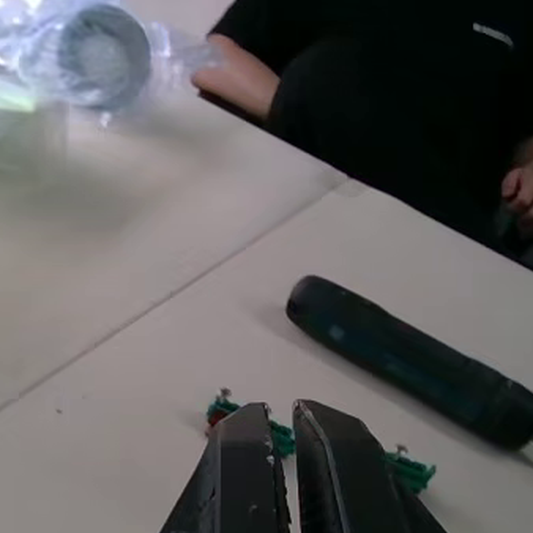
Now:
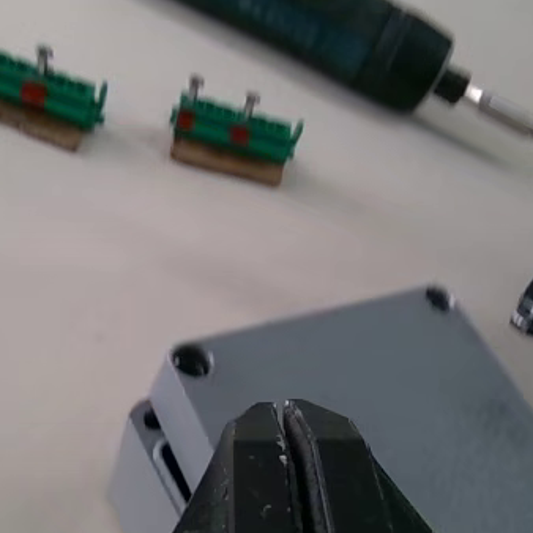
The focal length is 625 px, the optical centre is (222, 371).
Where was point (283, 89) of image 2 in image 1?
[418, 426]
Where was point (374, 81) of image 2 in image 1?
[487, 427]
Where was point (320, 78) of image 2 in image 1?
[445, 418]
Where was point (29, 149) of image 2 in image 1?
hidden
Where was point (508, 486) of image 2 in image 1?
out of view
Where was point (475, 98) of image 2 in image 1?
out of view
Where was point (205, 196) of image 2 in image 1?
hidden
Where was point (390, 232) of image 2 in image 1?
out of view
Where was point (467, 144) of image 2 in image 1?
out of view
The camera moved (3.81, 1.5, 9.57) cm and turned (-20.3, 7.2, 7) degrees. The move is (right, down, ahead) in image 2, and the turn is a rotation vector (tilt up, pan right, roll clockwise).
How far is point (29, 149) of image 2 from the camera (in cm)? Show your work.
In image 1: hidden, so can't triangulate
Depth by eye ≈ 21.4 cm
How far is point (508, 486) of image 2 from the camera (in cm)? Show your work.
In image 1: out of view, so can't triangulate
Depth by eye ≈ 12.7 cm
